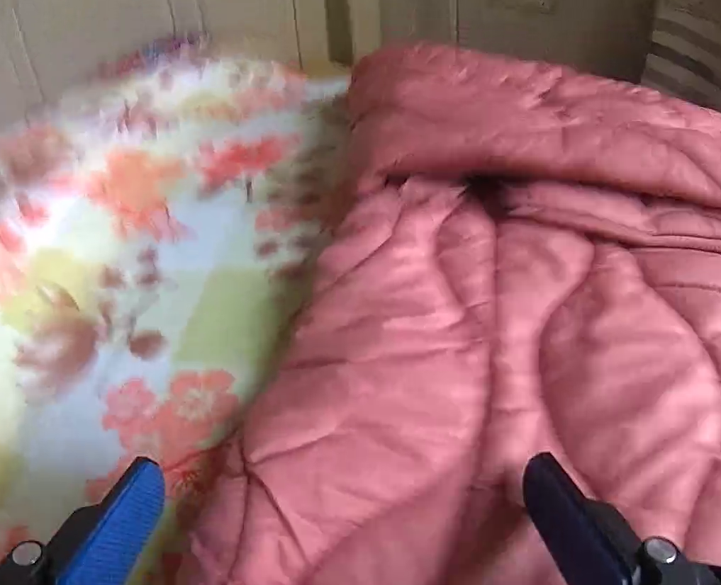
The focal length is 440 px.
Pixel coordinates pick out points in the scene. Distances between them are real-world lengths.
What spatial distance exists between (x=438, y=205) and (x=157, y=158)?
0.23 metres

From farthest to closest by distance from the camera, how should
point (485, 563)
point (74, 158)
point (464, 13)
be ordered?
1. point (464, 13)
2. point (74, 158)
3. point (485, 563)

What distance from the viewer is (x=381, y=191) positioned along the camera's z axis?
209 mm

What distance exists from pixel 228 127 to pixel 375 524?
1.141ft

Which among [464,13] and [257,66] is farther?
[464,13]

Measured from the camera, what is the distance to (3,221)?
220mm

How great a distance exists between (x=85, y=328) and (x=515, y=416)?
20.9 cm

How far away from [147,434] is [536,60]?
1232 mm

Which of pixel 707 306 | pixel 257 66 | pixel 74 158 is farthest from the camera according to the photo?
pixel 257 66

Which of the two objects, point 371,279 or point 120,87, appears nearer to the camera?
point 371,279

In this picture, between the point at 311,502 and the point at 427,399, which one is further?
the point at 427,399

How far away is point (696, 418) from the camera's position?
11.7 centimetres

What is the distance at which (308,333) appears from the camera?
0.16m

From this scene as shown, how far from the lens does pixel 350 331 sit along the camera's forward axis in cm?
15.5

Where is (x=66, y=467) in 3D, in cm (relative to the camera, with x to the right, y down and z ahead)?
(-12.6, 7.1, 14.5)

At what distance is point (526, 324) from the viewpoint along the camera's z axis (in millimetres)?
154

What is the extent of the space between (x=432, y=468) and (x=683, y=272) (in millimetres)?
161

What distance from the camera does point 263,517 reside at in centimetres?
10.4

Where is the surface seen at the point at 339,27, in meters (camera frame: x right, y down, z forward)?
(-0.047, -0.694, 0.987)

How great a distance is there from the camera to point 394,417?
12.8 centimetres

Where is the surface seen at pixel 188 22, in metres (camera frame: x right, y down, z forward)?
(-0.456, -0.763, 0.975)

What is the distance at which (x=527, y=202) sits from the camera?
188 mm

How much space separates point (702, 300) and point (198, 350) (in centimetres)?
23.6
